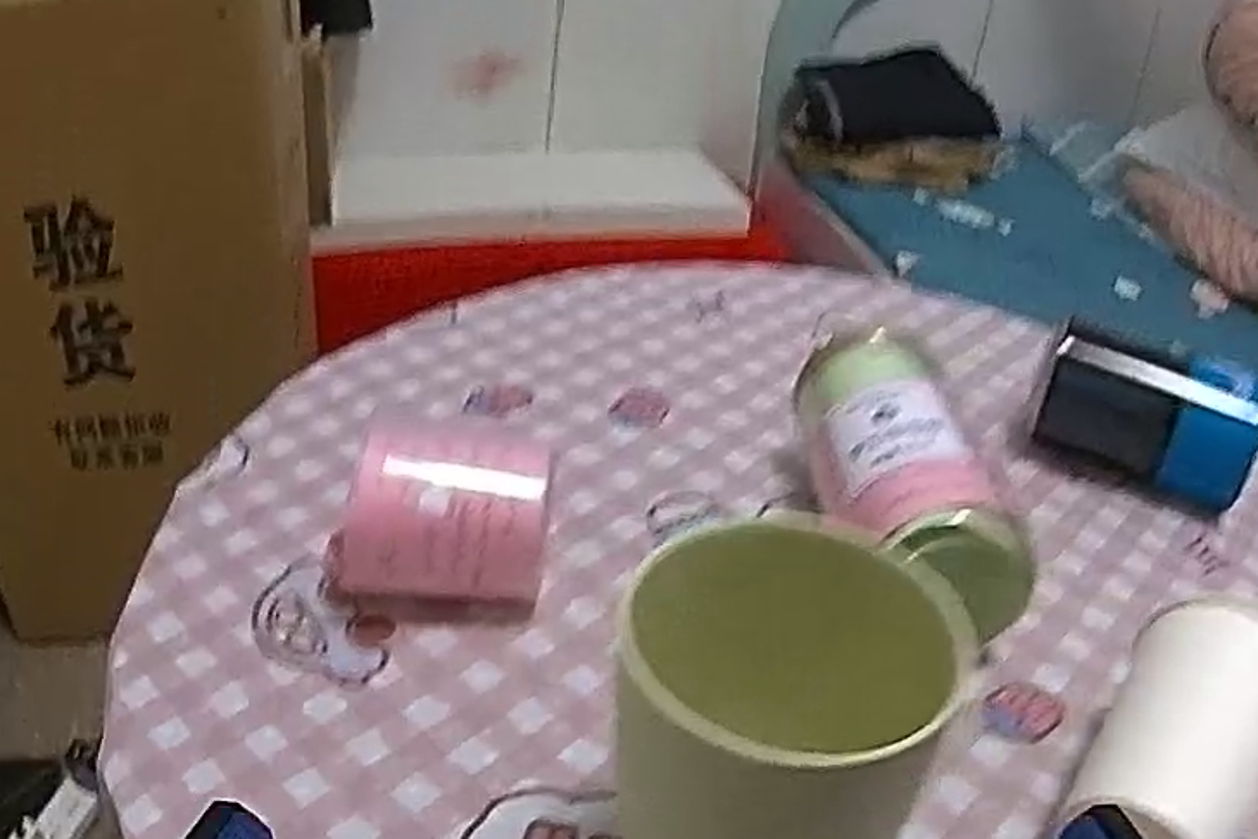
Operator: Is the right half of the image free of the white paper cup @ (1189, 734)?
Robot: no
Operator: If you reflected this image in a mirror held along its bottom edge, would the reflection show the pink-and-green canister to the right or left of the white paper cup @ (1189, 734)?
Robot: left
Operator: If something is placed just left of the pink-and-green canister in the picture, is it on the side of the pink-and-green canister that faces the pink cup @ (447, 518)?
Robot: yes
